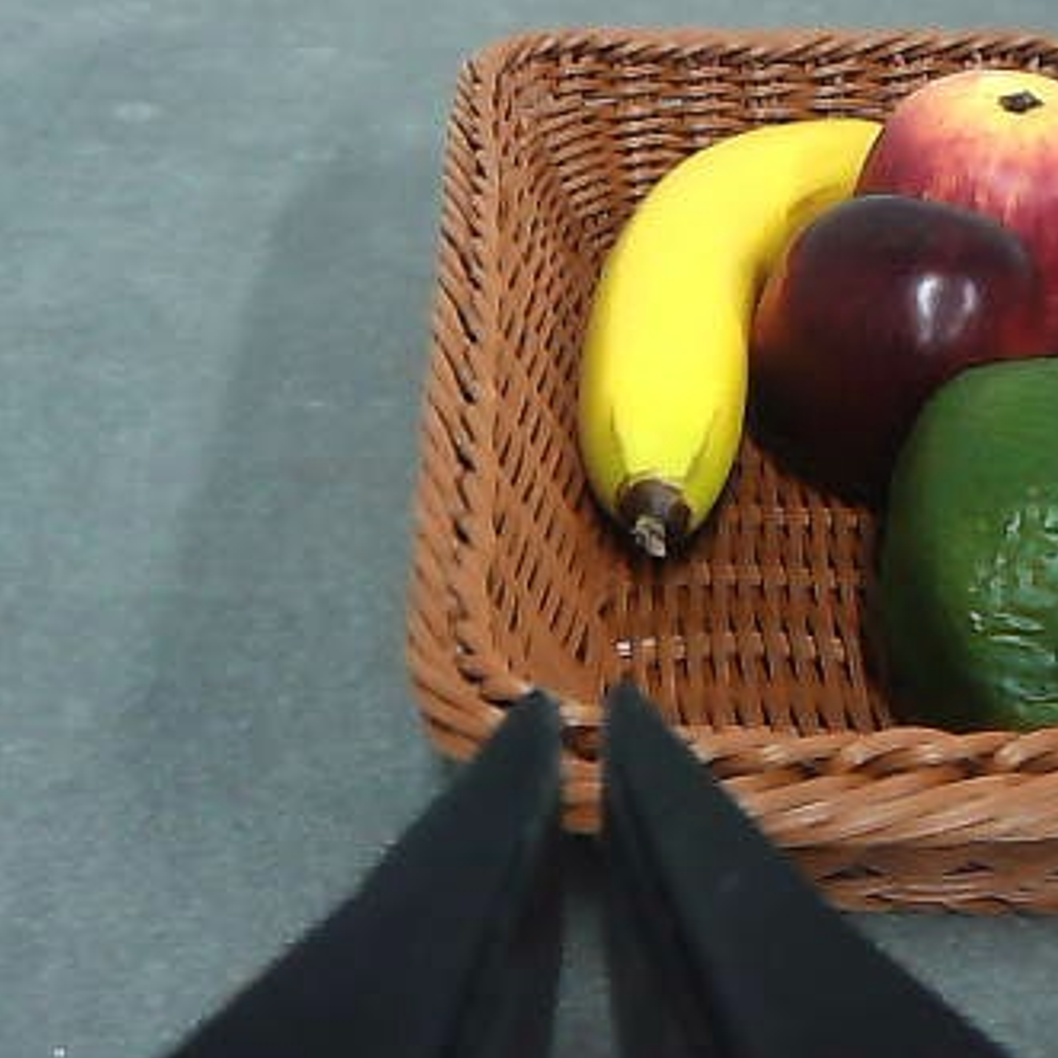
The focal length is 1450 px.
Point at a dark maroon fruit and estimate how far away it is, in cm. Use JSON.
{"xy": [886, 321], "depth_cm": 30.8}
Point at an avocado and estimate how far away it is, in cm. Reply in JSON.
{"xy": [1037, 548], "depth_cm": 24.4}
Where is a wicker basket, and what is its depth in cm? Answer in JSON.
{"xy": [500, 417], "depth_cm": 27.2}
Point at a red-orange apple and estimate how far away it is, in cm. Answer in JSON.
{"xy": [1014, 180], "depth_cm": 33.9}
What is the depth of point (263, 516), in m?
0.34
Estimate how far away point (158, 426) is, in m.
0.37
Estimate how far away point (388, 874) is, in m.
0.09
